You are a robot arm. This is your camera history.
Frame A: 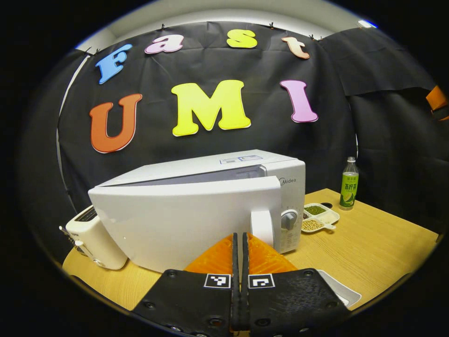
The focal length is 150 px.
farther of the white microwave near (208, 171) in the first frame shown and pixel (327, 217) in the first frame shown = pixel (327, 217) in the first frame shown
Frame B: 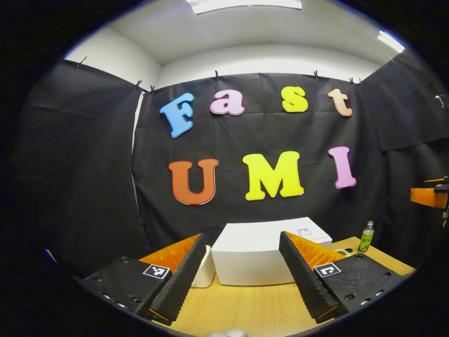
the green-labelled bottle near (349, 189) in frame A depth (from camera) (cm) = 34.2
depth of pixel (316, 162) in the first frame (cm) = 66.4
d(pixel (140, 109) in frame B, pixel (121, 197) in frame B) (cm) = 70.2
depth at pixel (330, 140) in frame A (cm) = 65.3
